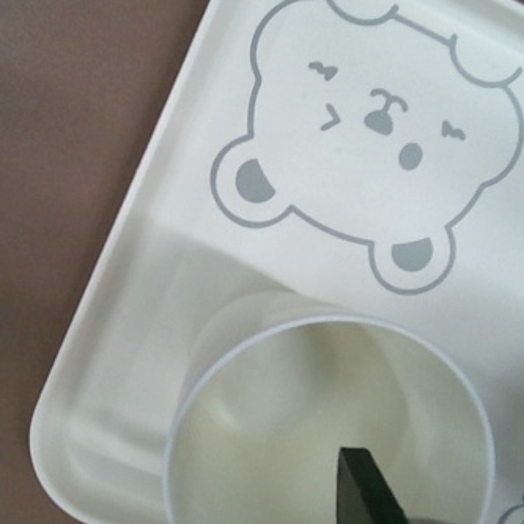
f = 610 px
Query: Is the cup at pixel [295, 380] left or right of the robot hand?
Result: Right
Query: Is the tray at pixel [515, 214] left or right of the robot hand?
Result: Right
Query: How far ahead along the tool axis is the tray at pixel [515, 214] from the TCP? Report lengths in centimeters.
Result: Approximately 6.1 centimeters
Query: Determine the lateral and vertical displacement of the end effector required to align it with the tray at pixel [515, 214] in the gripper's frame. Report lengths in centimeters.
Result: 12.3 centimeters right, then 7.1 centimeters up
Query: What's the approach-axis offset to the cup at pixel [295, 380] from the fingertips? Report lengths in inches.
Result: Approximately 2.2 inches
